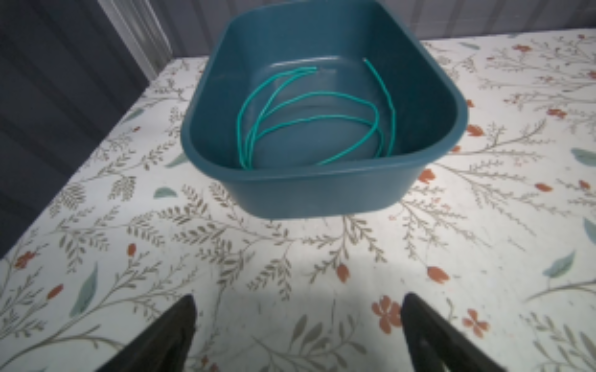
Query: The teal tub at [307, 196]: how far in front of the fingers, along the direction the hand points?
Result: 1.7 in.
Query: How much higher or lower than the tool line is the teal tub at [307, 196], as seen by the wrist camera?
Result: Up by 1.2 in.
